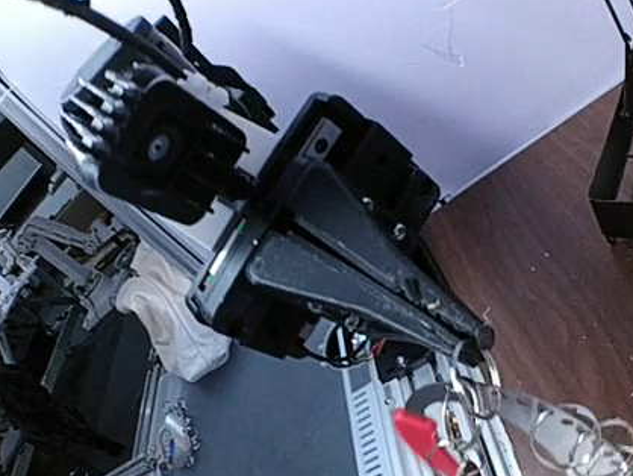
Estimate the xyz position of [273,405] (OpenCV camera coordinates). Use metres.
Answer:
(-0.058, 0.221, 0.655)

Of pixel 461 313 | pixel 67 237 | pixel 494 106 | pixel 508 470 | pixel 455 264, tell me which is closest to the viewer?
pixel 461 313

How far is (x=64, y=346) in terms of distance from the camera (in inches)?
149.71

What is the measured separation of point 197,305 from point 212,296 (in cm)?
1.1

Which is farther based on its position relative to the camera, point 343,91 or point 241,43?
point 343,91

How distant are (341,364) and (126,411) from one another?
2492mm

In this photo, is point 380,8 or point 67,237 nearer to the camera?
point 380,8

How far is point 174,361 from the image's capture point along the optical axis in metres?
0.789

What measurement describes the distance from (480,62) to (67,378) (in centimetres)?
396.9

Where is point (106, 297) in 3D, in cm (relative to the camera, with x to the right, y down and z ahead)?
(-57.2, 15.5, 131.6)

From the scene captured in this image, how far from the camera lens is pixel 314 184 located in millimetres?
174

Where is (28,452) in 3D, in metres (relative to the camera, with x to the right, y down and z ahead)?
(-2.004, 1.419, 2.935)

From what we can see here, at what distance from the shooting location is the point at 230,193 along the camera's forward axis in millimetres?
184

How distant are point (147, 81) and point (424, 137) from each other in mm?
655

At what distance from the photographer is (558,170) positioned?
0.600m

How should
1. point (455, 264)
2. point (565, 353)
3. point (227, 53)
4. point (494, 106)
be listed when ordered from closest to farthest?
point (565, 353), point (455, 264), point (227, 53), point (494, 106)

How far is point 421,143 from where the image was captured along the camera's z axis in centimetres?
74.4

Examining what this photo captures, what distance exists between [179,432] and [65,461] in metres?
1.761

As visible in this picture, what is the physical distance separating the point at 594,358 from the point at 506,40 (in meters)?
0.467

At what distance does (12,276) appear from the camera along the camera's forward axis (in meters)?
3.764

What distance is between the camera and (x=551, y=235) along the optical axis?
53.5 centimetres

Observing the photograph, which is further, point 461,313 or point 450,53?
point 450,53

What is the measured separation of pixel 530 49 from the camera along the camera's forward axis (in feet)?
2.186
